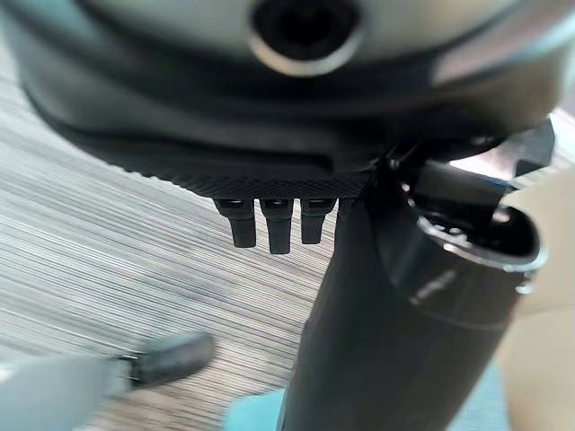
Determine whether the surface at x=123, y=328 is located at a distance greater than 40 inches from the camera.
nope
Compute the depth of the surface at x=469, y=162 in camera coordinates.
about 2.5 inches
Distance from the surface at x=200, y=260 to the surface at x=205, y=16?
about 23.8 inches
Need to know if the surface at x=359, y=62 is further from the camera than the surface at x=132, y=267.
nope
What's the distance from my viewpoint to the surface at x=205, y=16?
about 1.7 inches
Give me the depth of the surface at x=200, y=260.
about 23.7 inches
From where this photo was taken, how far away is the surface at x=420, y=218?
about 2.5 inches
Please determine how far apart the surface at x=420, y=218 and the surface at x=132, y=267 are.
about 25.3 inches
